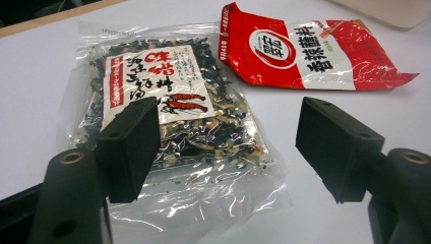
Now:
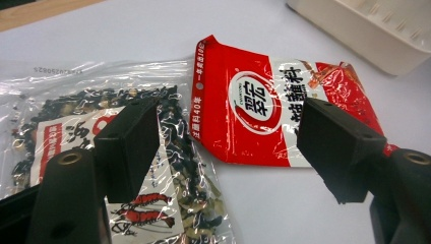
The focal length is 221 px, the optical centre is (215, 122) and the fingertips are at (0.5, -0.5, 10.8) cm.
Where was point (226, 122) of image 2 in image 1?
[248, 59]
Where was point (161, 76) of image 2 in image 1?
[194, 33]
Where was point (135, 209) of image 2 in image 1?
[177, 101]
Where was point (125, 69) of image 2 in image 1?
[166, 29]
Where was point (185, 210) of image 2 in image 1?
[216, 106]
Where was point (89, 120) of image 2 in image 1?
[142, 54]
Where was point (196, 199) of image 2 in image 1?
[225, 102]
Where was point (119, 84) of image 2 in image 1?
[162, 37]
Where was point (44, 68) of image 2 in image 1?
[108, 30]
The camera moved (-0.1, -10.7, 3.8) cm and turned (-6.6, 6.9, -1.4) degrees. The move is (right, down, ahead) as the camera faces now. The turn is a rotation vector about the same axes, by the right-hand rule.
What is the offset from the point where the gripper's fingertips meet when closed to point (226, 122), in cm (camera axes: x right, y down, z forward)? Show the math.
Same point in image 1: (248, 59)
Lens distortion: small
With the camera's turn undone = (248, 59) rotated by (6.6, -6.9, 1.4) degrees = (224, 32)
Disparity in y = 32 − 122 = -90 px
Pixels from centre = 32 − 122 = -90 px
Depth = (focal length × move down − pixels from centre × move ahead) ÷ disparity = (221 × (-10.7) − (-90) × 3.8) ÷ (-90) = (-2364.7 − (-342)) ÷ (-90) = -2022.7 ÷ (-90) = 22.5 cm
Right of the camera = (x − centre x) × depth ÷ focal length = (226 − 215) × 22.5 ÷ 221 = 1.1 cm
Down from the camera = (y − centre y) × depth ÷ focal length = (122 − 122) × 22.5 ÷ 221 = 0.0 cm
Offset = (right, down, depth) − fingertips = (1.1, 0.0, 22.5) − (0.5, -0.5, 10.8) = (0.6, 0.5, 11.7) cm
Between the fingers? no
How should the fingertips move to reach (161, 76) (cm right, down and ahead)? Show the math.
Same point in image 1: (194, 33)
Lens distortion: small
With the camera's turn undone = (194, 33) rotated by (6.6, -6.9, 1.4) degrees = (167, -1)
Disparity in y = -1 − 76 = -77 px
Pixels from centre = -1 − 122 = -123 px
Depth = (focal length × move down − pixels from centre × move ahead) ÷ disparity = (221 × (-10.7) − (-123) × 3.8) ÷ (-77) = (-2364.7 − (-467.4)) ÷ (-77) = -1897.3 ÷ (-77) = 24.6 cm
Right of the camera = (x − centre x) × depth ÷ focal length = (161 − 215) × 24.6 ÷ 221 = -6.0 cm
Down from the camera = (y − centre y) × depth ÷ focal length = (76 − 122) × 24.6 ÷ 221 = -5.1 cm
Offset = (right, down, depth) − fingertips = (-6.0, -5.1, 24.6) − (0.5, -0.5, 10.8) = (-6.5, -4.6, 13.8) cm
Between the fingers? no
